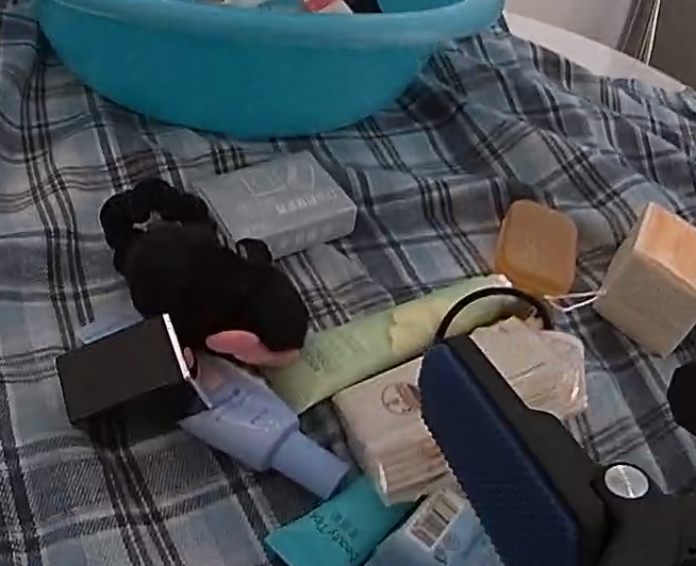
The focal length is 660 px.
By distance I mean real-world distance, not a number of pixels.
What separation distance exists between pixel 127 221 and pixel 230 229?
0.052 meters

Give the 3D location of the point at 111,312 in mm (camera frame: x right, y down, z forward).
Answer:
(-94, 13, 252)

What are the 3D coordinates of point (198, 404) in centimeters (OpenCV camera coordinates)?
(-4.8, 4.1, 21.3)

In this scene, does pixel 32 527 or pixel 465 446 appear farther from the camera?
pixel 32 527

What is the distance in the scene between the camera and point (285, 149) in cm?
36.9

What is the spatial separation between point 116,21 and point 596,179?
0.281 m

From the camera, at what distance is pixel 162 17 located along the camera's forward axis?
0.834 ft

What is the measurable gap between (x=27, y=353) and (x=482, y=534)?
17.1 cm

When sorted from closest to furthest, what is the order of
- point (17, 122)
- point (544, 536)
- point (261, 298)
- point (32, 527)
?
point (544, 536), point (32, 527), point (261, 298), point (17, 122)

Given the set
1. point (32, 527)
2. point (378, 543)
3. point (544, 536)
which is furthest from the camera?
point (378, 543)

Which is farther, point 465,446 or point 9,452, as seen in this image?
point 9,452

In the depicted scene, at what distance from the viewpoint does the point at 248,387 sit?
0.756ft

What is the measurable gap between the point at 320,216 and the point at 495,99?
21.3cm

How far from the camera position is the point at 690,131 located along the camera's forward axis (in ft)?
1.706

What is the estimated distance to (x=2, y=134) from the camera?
0.994ft

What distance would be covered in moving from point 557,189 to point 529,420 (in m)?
0.301

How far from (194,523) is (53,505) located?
4.6 centimetres

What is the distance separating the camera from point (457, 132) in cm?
40.6

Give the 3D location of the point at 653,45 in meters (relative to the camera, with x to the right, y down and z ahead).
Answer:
(0.995, -0.649, 1.788)

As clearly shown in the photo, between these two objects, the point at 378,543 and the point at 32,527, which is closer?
the point at 32,527

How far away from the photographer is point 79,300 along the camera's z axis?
251 mm

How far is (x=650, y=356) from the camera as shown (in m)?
0.307

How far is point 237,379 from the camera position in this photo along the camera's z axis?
9.11 inches
